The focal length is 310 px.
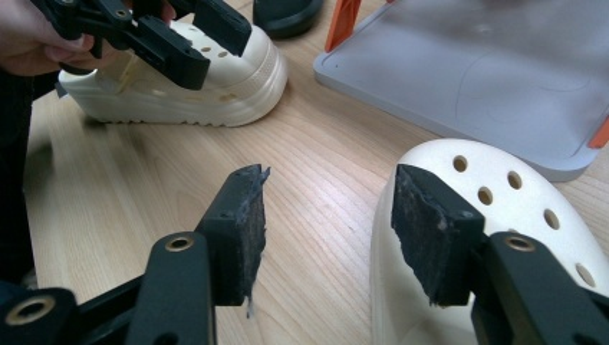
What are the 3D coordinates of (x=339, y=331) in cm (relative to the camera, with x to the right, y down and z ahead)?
(2.0, 9.1, 17.8)

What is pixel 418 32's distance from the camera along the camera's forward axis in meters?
0.318

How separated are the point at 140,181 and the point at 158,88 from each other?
8.9cm

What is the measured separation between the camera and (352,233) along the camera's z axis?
213mm

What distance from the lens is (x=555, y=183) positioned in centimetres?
20.3

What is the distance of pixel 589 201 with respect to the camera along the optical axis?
191 millimetres

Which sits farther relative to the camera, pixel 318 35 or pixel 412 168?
pixel 318 35

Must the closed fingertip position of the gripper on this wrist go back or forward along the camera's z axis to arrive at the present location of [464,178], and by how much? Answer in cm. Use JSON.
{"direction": "forward", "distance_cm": 3.4}

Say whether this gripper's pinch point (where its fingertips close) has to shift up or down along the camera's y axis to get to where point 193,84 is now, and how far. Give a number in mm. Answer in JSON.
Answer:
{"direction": "up", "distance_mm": 56}

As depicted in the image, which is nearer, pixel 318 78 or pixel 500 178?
pixel 500 178

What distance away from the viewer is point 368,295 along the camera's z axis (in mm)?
186

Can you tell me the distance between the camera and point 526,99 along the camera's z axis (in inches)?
9.24

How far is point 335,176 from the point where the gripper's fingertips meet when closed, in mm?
133

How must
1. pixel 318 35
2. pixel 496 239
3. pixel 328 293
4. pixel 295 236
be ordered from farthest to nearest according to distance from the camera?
pixel 318 35 > pixel 295 236 > pixel 328 293 > pixel 496 239

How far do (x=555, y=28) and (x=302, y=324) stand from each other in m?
0.328

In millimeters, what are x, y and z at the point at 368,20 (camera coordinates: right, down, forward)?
(71, -168, 345)

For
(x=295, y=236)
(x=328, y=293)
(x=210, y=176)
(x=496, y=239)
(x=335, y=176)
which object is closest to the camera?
(x=496, y=239)

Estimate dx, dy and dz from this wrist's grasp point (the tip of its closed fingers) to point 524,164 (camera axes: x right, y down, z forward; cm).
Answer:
(9.8, -1.0, 3.7)

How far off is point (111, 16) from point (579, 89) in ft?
1.013

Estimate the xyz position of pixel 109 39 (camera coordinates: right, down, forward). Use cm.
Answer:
(-10.1, -6.9, 16.1)

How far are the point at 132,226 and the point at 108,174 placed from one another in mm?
79

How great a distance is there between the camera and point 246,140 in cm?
29.1

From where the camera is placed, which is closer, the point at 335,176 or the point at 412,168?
the point at 412,168

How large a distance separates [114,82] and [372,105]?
0.245 meters

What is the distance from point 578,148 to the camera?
0.201m

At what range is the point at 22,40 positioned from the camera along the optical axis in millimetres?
192

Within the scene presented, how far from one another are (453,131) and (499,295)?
19.7 centimetres
